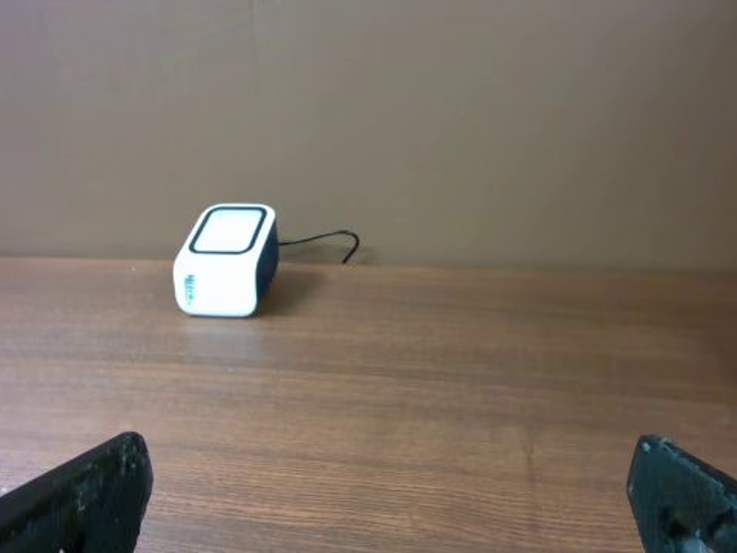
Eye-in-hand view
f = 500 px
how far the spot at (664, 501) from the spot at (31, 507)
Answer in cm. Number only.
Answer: 9.5
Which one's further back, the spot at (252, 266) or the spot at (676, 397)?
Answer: spot at (252, 266)
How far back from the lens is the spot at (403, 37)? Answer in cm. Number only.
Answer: 53.9
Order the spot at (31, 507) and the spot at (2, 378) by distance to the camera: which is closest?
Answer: spot at (31, 507)
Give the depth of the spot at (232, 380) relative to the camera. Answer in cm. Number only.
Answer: 43.0
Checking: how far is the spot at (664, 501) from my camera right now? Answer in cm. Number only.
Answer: 8.1
